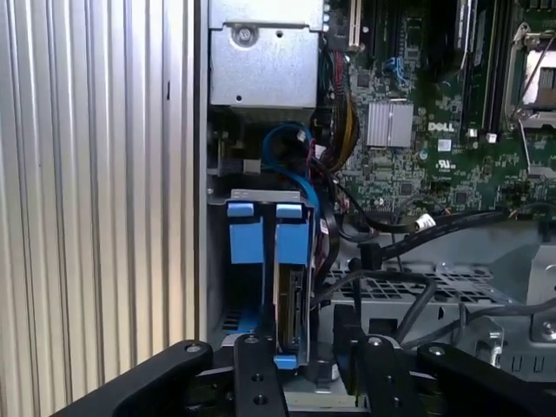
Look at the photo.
The spot at pixel 255,201 is how far from the spot at pixel 22,354? Answer in cm. Round it. Format: JSON
Answer:
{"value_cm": 38}
Now determine: the disk at 294,239 or the spot at pixel 45,284, which is farther from the camera? Format: JSON
Answer:
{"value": "spot at pixel 45,284"}
Which has more distance from the camera: the similar drive at 246,239 or the spot at pixel 22,354? Format: JSON
Answer:
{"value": "spot at pixel 22,354"}
Estimate the camera's range to the spot at pixel 188,396. Answer in cm. Round it. Format: JSON
Answer:
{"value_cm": 10}
Give the depth of the spot at pixel 406,159 relative to the camera. Answer in cm. Round it. Format: JSON
Answer:
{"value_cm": 35}
The spot at pixel 400,238 closer than the spot at pixel 255,201? Format: JSON
Answer:
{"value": false}
I'd like the distance from the camera to the spot at pixel 497,120. Answer in cm. Round it. Format: JSON
Answer:
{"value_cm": 33}
I need the actual distance from the disk at 294,239 to the spot at pixel 406,159, not the on-screen one. Answer in cm. Round it. Format: JSON
Answer:
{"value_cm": 19}
